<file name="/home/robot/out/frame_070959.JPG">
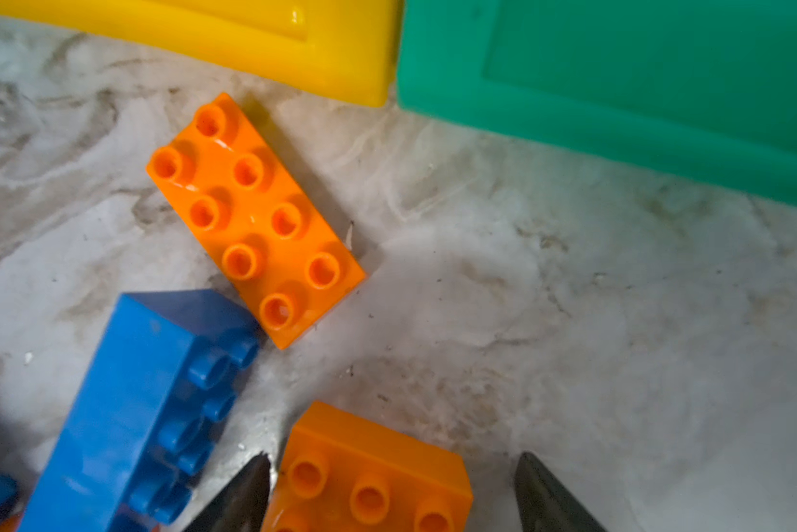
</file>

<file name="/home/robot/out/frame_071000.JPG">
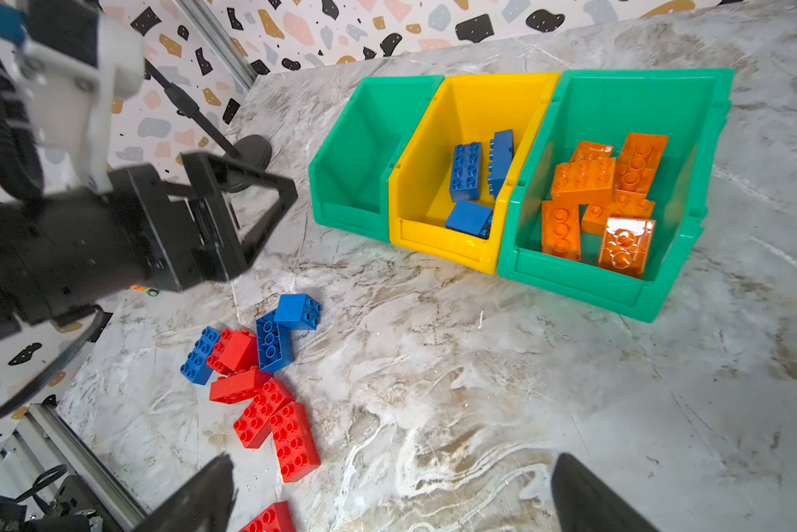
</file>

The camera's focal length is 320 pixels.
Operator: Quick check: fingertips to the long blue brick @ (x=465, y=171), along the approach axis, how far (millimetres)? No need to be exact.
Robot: Along the tool axis, the long blue brick @ (x=465, y=171) sits beyond the tool tip by 323 millimeters.
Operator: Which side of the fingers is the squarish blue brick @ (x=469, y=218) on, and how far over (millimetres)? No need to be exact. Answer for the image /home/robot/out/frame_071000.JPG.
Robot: I need to move sideways to line up with the squarish blue brick @ (x=469, y=218), and the move is 74 millimeters to the right.
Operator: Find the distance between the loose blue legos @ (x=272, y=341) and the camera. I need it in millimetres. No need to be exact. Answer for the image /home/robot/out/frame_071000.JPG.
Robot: Along the camera's viewing axis, the loose blue legos @ (x=272, y=341) is 393 millimeters out.
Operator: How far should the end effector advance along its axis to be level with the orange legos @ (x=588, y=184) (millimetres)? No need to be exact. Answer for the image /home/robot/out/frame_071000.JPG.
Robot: The approach-axis offset between the TCP and the orange legos @ (x=588, y=184) is 231 millimeters.
